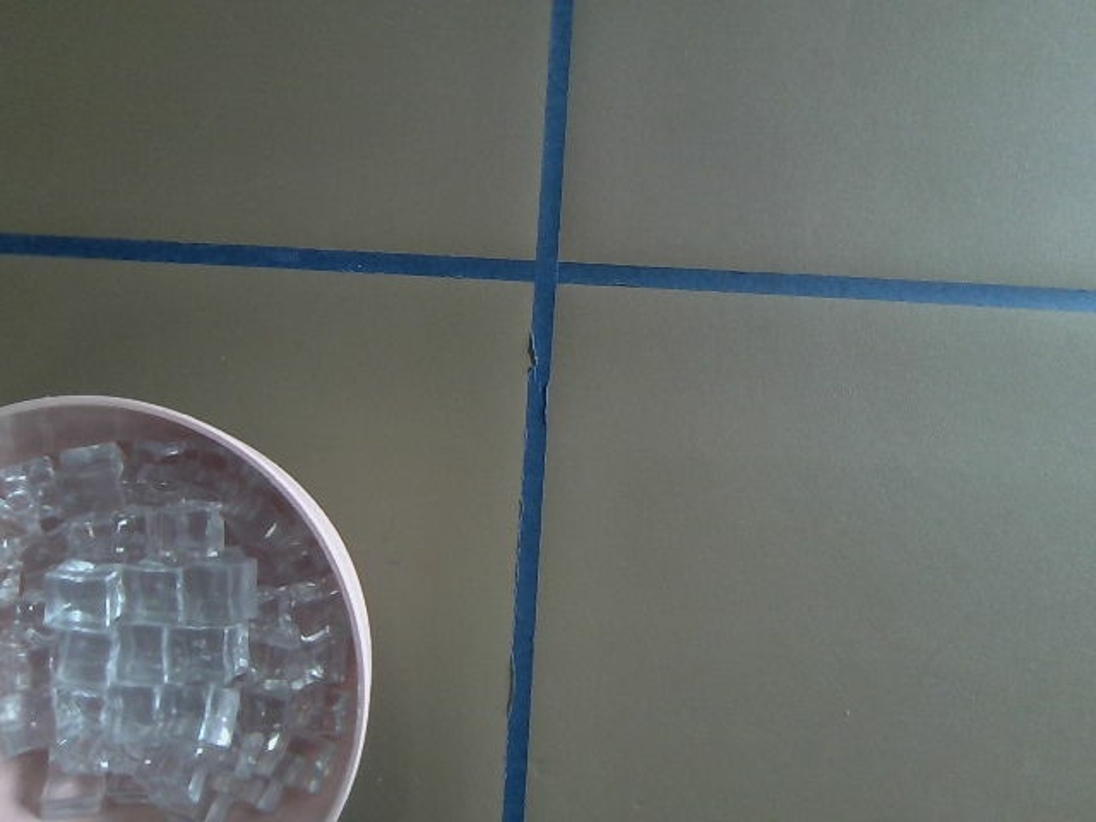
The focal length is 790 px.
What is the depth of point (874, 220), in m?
0.368
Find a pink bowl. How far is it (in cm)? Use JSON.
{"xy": [36, 427], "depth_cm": 29.5}
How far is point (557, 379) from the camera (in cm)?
37.0
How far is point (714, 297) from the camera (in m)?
0.369
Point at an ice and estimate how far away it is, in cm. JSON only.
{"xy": [81, 589], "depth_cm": 31.3}
